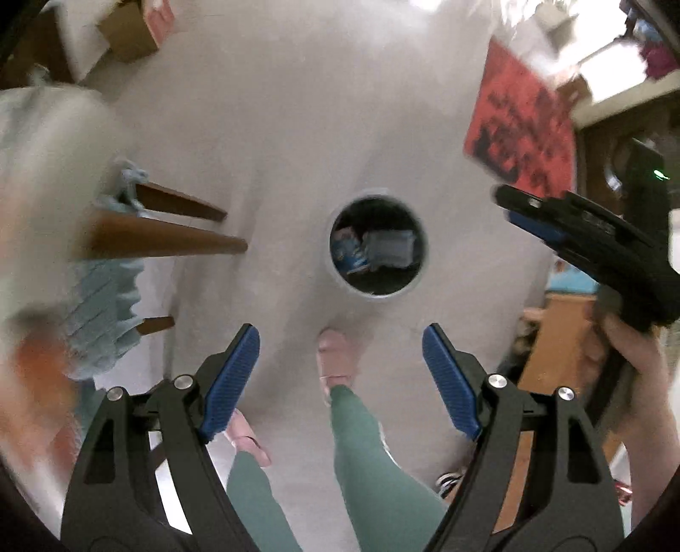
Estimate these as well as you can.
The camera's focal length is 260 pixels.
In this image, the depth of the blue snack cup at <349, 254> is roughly 25.3 in.
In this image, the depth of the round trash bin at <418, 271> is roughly 23.4 in.
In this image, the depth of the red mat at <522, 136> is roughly 37.0 in.
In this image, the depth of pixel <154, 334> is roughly 27.3 in.
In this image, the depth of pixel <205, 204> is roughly 23.5 in.
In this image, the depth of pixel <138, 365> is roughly 26.6 in.
